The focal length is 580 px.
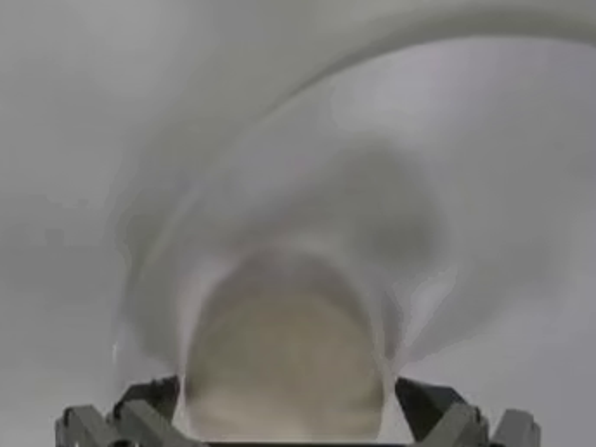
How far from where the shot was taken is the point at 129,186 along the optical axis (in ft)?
0.82

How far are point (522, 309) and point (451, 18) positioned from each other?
13.0 cm

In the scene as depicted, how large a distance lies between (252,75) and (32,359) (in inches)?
6.22

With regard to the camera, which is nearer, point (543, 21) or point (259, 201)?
point (259, 201)

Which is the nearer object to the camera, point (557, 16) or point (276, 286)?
point (276, 286)

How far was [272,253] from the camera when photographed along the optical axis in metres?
0.24

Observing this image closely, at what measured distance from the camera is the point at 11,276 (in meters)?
0.24

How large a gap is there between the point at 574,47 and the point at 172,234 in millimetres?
178

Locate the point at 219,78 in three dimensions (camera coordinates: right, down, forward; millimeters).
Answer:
(-35, -63, 255)

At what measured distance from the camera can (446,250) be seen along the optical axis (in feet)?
0.82

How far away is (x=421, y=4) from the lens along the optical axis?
0.26m

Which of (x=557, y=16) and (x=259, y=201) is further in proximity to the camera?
(x=557, y=16)

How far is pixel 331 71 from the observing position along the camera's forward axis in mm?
258

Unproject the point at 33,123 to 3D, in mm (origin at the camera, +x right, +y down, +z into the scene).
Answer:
(-117, -44, 250)

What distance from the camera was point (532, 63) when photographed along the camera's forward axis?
0.797ft

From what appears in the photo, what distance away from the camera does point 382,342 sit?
24.6 centimetres

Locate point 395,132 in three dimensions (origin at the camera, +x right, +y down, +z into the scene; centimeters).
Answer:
(4.0, -3.7, 24.3)

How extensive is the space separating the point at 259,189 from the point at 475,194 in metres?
0.09

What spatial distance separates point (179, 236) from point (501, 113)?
0.466 feet

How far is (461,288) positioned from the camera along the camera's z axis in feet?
0.82

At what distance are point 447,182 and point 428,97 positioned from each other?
0.04 m
